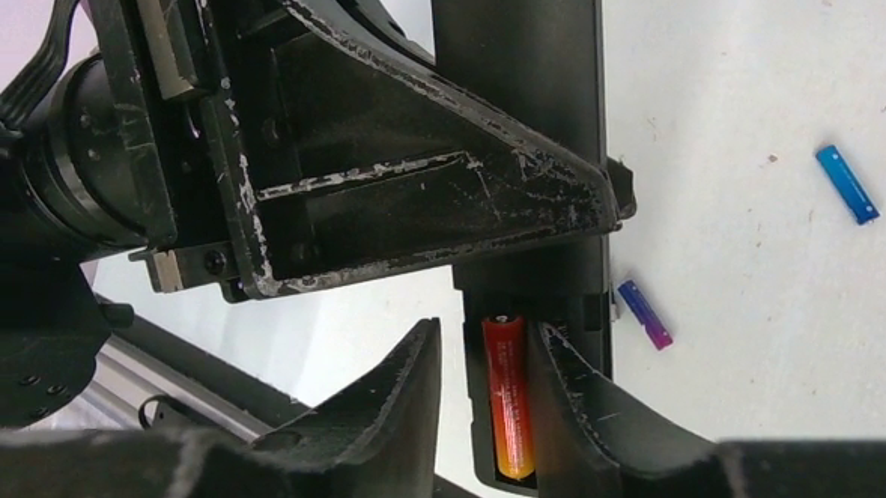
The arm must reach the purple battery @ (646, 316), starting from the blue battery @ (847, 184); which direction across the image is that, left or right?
left

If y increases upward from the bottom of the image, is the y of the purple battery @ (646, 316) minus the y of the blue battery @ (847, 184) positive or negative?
negative

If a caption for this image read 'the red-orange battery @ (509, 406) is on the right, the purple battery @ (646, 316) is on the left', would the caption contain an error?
yes

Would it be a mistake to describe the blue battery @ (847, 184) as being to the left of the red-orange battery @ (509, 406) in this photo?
yes

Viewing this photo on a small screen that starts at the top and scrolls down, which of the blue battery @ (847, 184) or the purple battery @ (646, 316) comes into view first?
the blue battery

